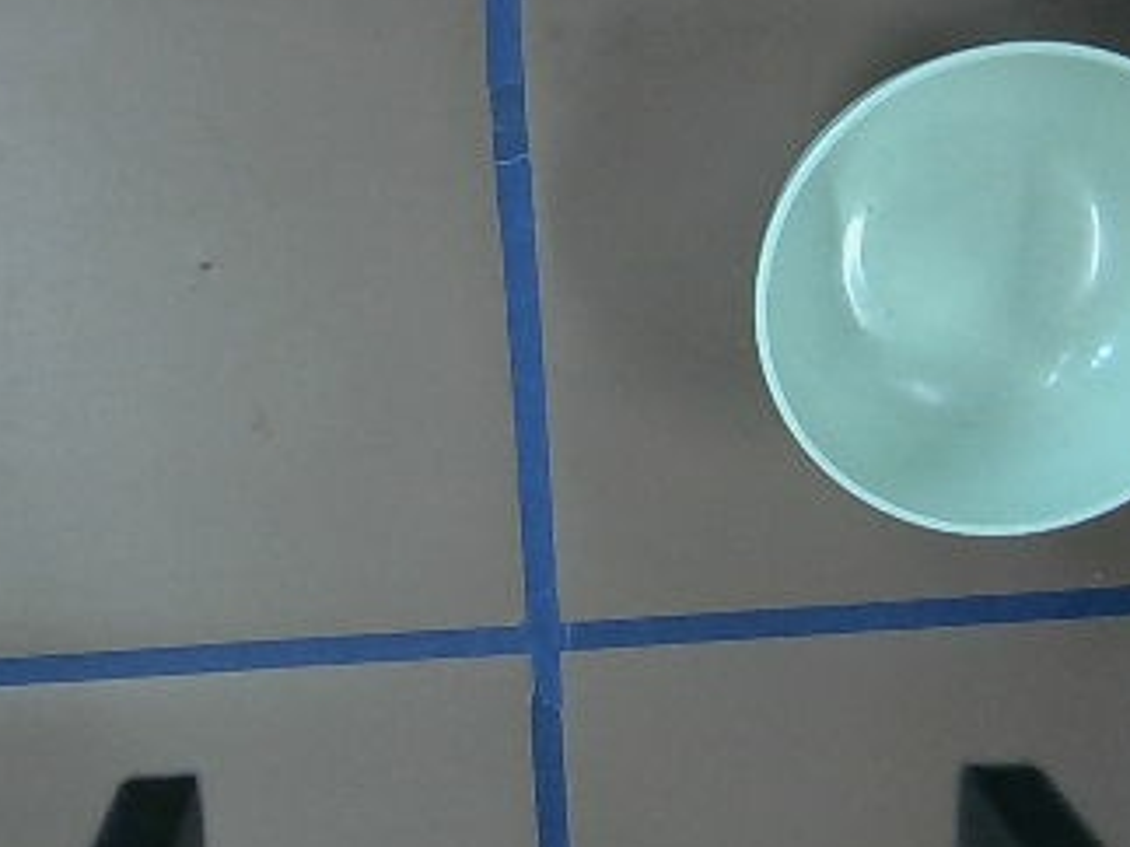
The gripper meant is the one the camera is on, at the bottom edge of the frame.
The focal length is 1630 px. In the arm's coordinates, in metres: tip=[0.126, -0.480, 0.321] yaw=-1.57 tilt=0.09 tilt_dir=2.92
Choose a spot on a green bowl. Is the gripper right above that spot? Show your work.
Green bowl: at (1019, 250)
Spot straight below the gripper: (518, 230)
Gap right in the picture: about 0.144 m
Gap up in the picture: about -0.007 m
Picture right, in the arm's axes = (cos(yaw), sin(yaw)) = (cos(-1.57), sin(-1.57)) = (0.001, -1.000)
Picture up, in the arm's axes = (-sin(yaw), cos(yaw)) = (1.000, 0.001)
Move = gap right * picture right + gap up * picture up = 0.144 * (0.001, -1.000) + (-0.007) * (1.000, 0.001) = (-0.007, -0.144) m
New position = tip + move = (0.126, -0.480) + (-0.007, -0.144) = (0.119, -0.624) m
Distance to move = sqrt((-0.007)^2 + (-0.144)^2) = 0.144 m
Lined up (within 0.02 m)? 0.144 >= 0.02, so no
